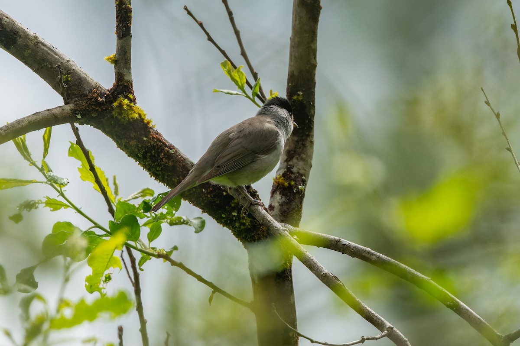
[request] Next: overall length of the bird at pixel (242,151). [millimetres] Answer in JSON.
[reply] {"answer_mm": 135}
